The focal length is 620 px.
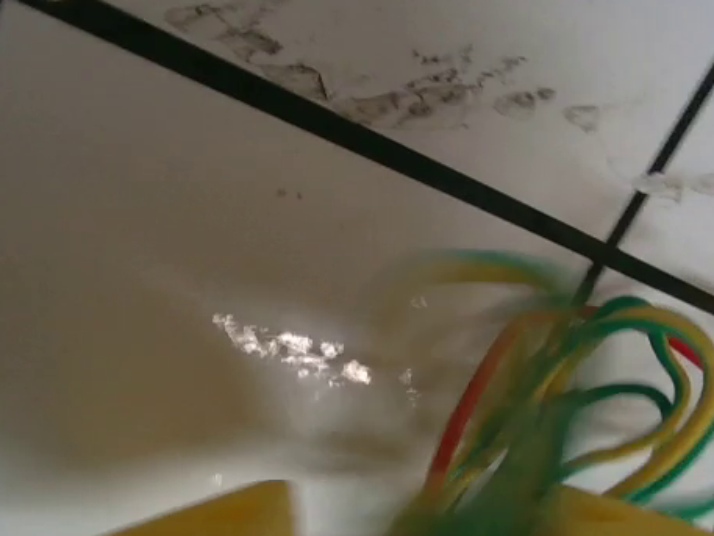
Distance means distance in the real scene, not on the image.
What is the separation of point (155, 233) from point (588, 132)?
0.226 ft

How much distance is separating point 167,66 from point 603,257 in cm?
8.0

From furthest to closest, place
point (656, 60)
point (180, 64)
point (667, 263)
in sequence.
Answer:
point (667, 263) > point (656, 60) > point (180, 64)

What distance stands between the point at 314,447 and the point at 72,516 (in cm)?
3.9

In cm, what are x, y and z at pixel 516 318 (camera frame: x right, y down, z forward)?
(2.9, 0.9, 11.2)

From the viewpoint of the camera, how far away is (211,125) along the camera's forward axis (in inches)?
3.21

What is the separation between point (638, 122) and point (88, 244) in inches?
3.45

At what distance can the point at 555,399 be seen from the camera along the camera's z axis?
0.399 ft

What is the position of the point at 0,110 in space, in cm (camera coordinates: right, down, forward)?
(-4.0, -1.8, 7.4)

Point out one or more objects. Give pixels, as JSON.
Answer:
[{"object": "tangled cables", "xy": [602, 407]}]

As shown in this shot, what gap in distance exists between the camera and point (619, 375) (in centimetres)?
12.7

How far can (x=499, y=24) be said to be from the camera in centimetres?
8.7

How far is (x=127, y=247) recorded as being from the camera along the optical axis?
0.278ft

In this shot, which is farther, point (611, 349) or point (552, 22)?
point (611, 349)

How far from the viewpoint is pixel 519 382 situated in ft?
0.39

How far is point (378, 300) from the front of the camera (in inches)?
3.96

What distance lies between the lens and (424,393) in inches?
4.41

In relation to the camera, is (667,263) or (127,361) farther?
(667,263)
